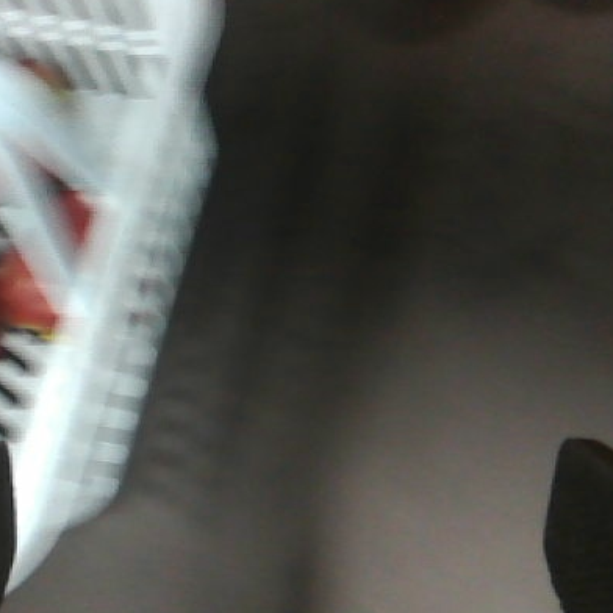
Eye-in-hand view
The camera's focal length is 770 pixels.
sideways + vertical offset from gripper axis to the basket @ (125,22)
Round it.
left 7 cm, up 7 cm
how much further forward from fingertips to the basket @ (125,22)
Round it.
30 cm
